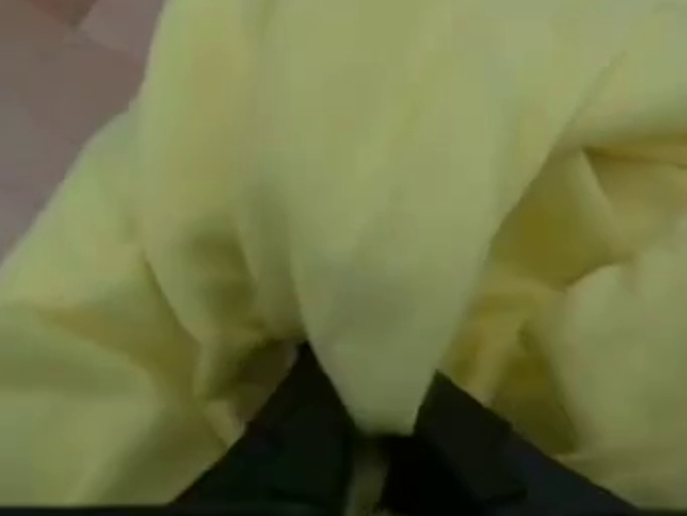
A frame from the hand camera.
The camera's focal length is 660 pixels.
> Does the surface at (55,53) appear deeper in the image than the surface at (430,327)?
Yes
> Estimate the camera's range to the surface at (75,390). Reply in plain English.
It's roughly 10.8 centimetres from the lens.
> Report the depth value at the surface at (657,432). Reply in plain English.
Estimated at 10.6 centimetres.
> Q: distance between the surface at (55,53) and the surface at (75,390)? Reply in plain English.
Straight line: 8.0 centimetres.
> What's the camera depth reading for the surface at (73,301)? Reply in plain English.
Depth: 11.0 centimetres.
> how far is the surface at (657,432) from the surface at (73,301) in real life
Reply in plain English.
I'd say 9.8 centimetres.
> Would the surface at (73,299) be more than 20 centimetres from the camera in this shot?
No
